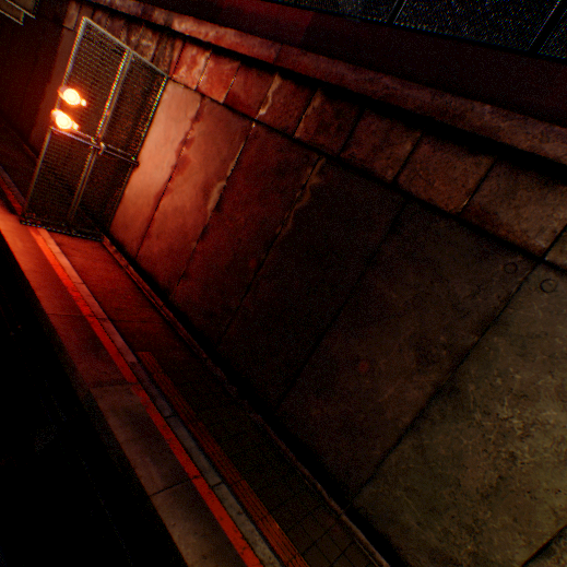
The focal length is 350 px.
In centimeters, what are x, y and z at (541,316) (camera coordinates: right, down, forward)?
(328, 43, 427)

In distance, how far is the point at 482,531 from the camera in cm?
430

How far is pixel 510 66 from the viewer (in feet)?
16.6

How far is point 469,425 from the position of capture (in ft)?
15.0

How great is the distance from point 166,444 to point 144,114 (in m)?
9.19

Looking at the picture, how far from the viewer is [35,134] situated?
1531cm

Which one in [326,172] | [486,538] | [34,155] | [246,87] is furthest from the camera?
[34,155]

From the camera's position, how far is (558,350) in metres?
4.12

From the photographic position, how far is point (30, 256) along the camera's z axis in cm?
802

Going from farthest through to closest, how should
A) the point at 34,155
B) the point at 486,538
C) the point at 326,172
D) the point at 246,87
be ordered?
1. the point at 34,155
2. the point at 246,87
3. the point at 326,172
4. the point at 486,538

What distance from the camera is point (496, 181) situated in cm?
477

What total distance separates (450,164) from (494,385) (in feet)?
10.5

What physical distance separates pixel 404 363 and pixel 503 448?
1.65 m

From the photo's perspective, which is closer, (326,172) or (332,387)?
(332,387)

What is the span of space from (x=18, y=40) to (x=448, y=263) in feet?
73.2

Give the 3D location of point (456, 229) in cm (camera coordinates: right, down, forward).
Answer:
(252, -76, 503)

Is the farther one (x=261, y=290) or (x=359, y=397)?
(x=261, y=290)

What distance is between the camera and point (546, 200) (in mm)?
4394

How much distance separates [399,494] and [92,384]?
501cm

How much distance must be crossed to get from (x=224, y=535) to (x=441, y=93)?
678cm

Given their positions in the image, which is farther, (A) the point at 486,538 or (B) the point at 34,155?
(B) the point at 34,155

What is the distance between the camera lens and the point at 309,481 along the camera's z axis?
18.9ft

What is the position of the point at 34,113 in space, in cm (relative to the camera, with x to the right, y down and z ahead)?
(-1030, -700, 1563)
